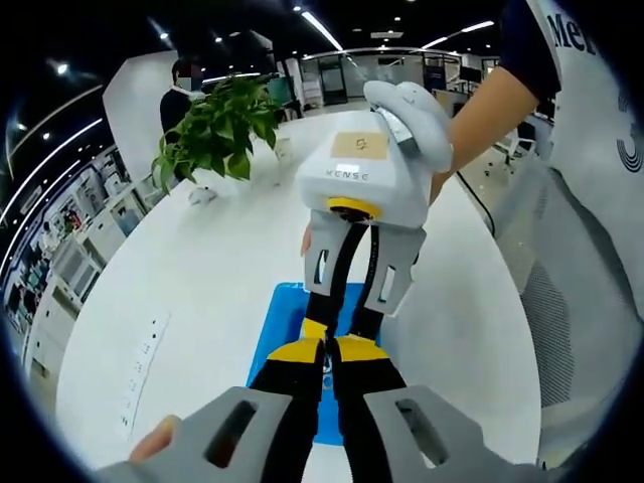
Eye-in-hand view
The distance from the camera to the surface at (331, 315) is 155 mm.
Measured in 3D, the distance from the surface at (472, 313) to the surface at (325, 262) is 214 mm.
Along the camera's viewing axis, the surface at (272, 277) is 332 mm out.
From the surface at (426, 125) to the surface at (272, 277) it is 307 mm.
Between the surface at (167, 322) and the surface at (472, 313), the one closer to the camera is the surface at (472, 313).
